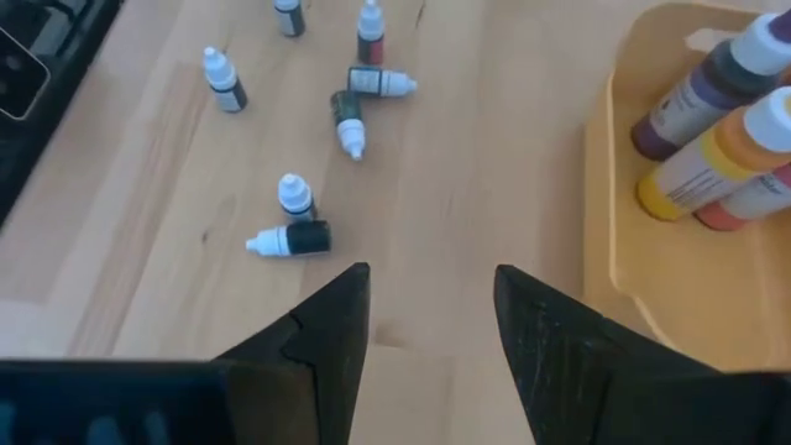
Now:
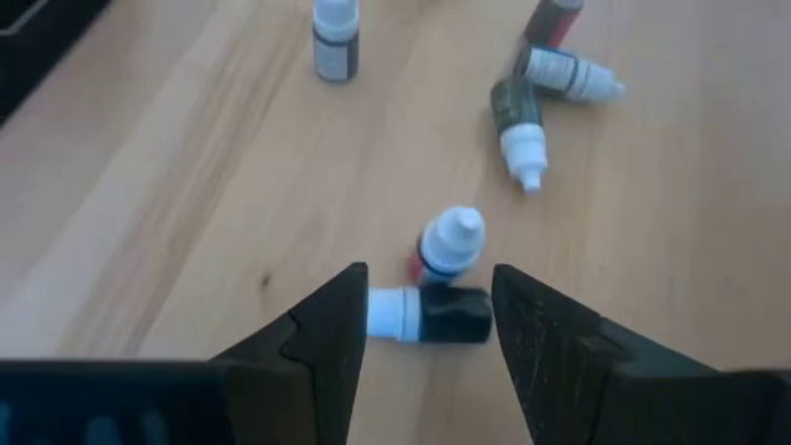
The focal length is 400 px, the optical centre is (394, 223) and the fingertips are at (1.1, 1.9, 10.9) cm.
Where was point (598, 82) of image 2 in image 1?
[397, 84]
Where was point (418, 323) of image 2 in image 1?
[286, 244]
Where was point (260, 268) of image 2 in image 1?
[200, 231]
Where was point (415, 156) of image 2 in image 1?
[288, 149]
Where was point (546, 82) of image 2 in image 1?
[364, 89]
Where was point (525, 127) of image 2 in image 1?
[348, 122]
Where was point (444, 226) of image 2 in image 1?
[282, 187]
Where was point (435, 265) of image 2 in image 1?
[288, 209]
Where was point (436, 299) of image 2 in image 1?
[297, 230]
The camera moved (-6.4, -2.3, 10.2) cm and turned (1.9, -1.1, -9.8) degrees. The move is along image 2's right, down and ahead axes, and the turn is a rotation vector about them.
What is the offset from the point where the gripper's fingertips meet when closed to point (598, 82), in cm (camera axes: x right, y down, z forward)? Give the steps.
Match in image 1: (397, 84)
Lens distortion: small
Corrected for the turn = (397, 84) rotated by (-1.9, 1.1, 9.8) degrees = (427, 102)
Disparity in x = 427 - 598 = -171 px
Pixels from centre = 427 - 394 = 33 px
Depth = (focal length * move right - pixels from centre * move ahead) / disparity = (400 * (-6.4) - 33 * 10.2) / (-171) = (-2560 - 336.6) / (-171) = -2896.6 / (-171) = 16.9 cm
Right of the camera ≈ 8.7 cm
Down from the camera ≈ -6.1 cm
Offset = (right, down, depth) - fingertips = (8.7, -6.1, 16.9) - (1.1, 1.9, 10.9) = (7.6, -8.0, 6.0) cm
Between the fingers? no
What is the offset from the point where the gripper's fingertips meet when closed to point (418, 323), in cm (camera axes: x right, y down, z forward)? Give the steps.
Match in image 1: (286, 244)
Lens distortion: small
Corrected for the turn = (286, 244) rotated by (-1.9, 1.1, 9.8) degrees = (291, 239)
Disparity in x = 291 - 418 = -127 px
Pixels from centre = 291 - 394 = -103 px
Depth = (focal length * move right - pixels from centre * move ahead) / disparity = (400 * (-6.4) - (-103) * 10.2) / (-127) = (-2560 - (-1050.6)) / (-127) = -1509.4 / (-127) = 11.9 cm
Right of the camera = (x - centre x) * depth / focal length = (418 - 394) * 11.9 / 400 = 0.7 cm
Down from the camera = (y - centre y) * depth / focal length = (323 - 223) * 11.9 / 400 = 3.0 cm
Offset = (right, down, depth) - fingertips = (0.7, 3.0, 11.9) - (1.1, 1.9, 10.9) = (-0.4, 1.1, 1.0) cm
Between the fingers? maybe
